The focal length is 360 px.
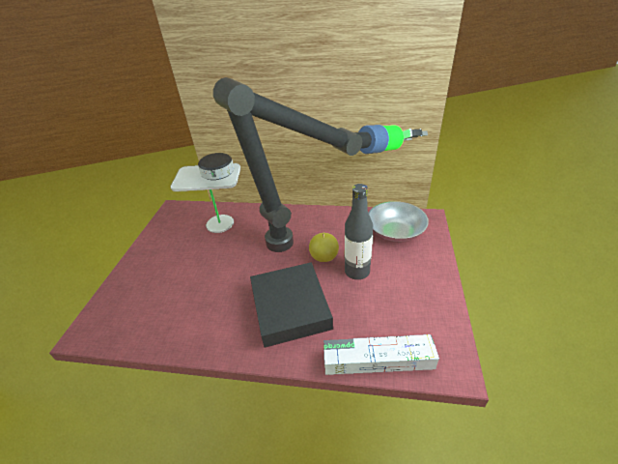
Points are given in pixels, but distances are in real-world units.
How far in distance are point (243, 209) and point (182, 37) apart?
55.4cm

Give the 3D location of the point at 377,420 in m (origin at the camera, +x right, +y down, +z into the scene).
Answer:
(0.266, 0.737, 1.407)

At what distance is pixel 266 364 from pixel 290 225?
415mm

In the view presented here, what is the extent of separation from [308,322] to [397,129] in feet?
1.95

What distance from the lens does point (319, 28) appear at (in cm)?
102.3

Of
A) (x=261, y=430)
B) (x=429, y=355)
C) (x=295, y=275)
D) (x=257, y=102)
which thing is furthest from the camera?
(x=261, y=430)

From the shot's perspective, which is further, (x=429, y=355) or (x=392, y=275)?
(x=392, y=275)

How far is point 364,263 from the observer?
797 millimetres

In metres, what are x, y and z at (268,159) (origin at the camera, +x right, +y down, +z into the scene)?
(-0.147, -0.264, 1.323)

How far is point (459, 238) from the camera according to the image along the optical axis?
217.7cm

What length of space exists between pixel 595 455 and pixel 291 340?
131.7 centimetres

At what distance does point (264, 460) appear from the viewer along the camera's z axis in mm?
1326

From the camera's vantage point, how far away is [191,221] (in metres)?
1.04

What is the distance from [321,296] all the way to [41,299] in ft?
6.53

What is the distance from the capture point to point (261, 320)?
70.8cm

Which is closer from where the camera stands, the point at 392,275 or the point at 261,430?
the point at 392,275

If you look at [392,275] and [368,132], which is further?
[368,132]

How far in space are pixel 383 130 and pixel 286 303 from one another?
523mm

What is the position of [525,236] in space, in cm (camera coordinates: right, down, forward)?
(129.4, 2.6, 215.4)

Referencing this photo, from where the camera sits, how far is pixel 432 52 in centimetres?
102.1

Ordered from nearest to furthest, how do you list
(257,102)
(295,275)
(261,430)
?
(257,102) < (295,275) < (261,430)

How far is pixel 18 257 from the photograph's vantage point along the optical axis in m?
2.30

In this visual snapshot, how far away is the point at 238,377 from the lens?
0.68 m
